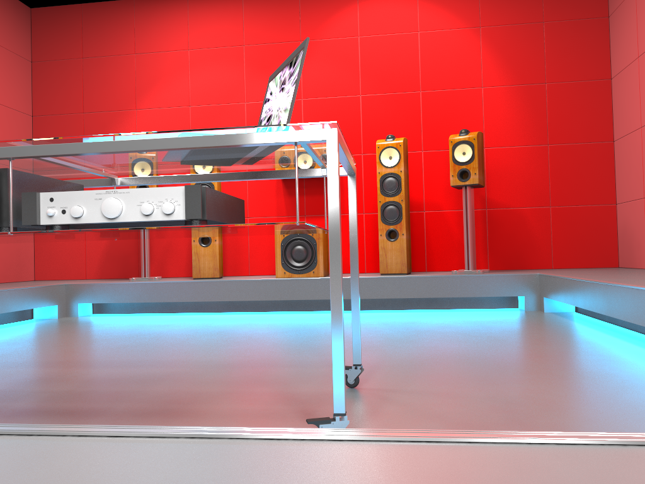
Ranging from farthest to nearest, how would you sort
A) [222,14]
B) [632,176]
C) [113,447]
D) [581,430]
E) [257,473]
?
[222,14] > [632,176] > [581,430] > [113,447] > [257,473]

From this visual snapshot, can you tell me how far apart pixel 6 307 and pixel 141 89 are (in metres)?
2.31

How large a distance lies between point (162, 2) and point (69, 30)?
910 mm

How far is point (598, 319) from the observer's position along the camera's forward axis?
321 cm

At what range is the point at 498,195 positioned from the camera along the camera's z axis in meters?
4.54

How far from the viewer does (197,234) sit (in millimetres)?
1546

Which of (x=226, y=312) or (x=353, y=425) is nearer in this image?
(x=353, y=425)

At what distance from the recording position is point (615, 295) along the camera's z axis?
7.97 ft

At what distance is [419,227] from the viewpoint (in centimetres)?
462

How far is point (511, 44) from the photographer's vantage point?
456 centimetres

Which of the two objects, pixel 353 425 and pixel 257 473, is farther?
pixel 353 425

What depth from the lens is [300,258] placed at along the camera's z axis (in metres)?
4.12

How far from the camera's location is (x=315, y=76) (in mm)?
4764

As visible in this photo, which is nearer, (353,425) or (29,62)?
(353,425)

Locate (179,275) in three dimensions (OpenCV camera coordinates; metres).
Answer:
(-1.25, 0.29, 4.89)

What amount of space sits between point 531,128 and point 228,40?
2.67 m

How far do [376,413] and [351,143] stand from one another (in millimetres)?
3524

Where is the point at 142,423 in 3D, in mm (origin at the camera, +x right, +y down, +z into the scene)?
(-449, 452, 1391)

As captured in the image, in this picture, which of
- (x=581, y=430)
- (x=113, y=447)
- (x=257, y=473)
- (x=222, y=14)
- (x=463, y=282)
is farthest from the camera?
(x=222, y=14)

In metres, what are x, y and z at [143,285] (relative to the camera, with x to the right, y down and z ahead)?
(-1.31, 0.32, 4.09)

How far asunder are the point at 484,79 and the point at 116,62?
321 centimetres

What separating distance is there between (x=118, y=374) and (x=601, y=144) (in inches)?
159

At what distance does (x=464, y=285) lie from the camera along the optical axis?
379cm
